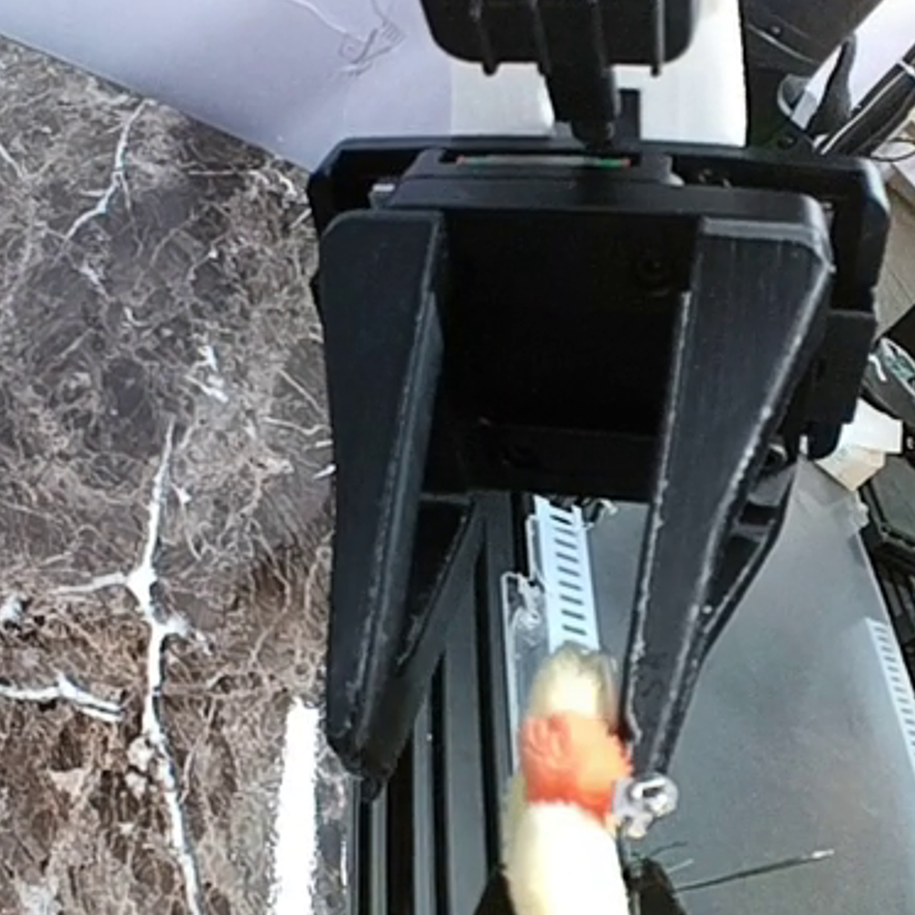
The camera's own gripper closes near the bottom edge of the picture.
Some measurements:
Measured from the camera, the brooch seen at x=643, y=805 is 3 inches away.
